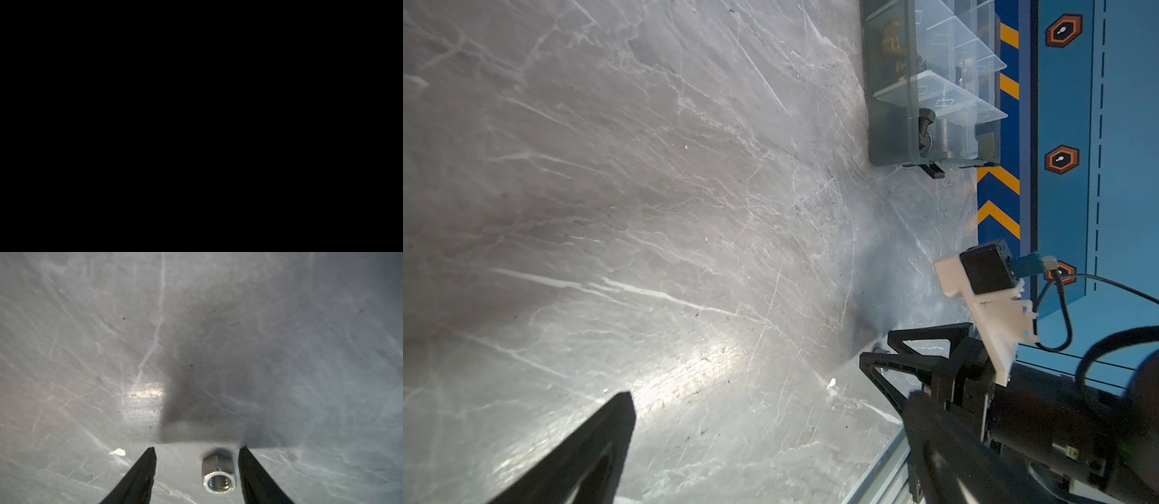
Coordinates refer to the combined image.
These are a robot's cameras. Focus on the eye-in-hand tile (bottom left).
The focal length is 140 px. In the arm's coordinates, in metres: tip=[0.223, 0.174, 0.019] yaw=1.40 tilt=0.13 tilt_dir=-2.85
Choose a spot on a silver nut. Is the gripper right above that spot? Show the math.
Silver nut: at (219, 472)
Going straight down, the gripper lands at: (199, 444)
Gap right in the image ≈ 0.014 m
Gap up in the image ≈ -0.011 m
Image right, in the arm's axes = (cos(yaw), sin(yaw)) = (cos(1.40), sin(1.40)) = (0.170, 0.985)
Image up, in the arm's axes = (-sin(yaw), cos(yaw)) = (-0.985, 0.170)
Move = gap right × image right + gap up × image up = 0.014 × (0.170, 0.985) + (-0.011) × (-0.985, 0.170) = (0.013, 0.012) m
Target = tip + move = (0.223, 0.174) + (0.013, 0.012) = (0.236, 0.186) m
Length of the move = √(0.013² + 0.012²) = 0.018 m
Lined up (within 0.02 m)? 0.018 < 0.02, so yes
